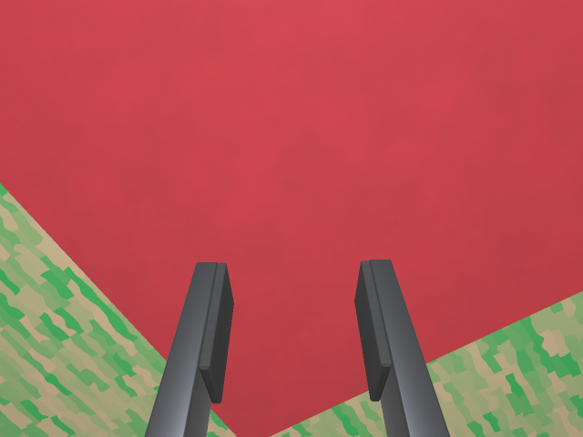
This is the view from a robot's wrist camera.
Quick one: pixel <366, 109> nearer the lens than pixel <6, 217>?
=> yes
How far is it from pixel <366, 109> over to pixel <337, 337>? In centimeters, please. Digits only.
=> 27.8
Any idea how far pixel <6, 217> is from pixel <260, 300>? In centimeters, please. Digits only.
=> 125.5
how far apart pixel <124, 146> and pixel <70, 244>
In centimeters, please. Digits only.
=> 13.9
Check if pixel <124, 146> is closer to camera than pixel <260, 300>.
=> yes
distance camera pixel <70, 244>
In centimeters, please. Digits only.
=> 43.5
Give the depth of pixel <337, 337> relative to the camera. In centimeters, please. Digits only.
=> 47.7
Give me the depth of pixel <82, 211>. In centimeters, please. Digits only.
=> 42.1
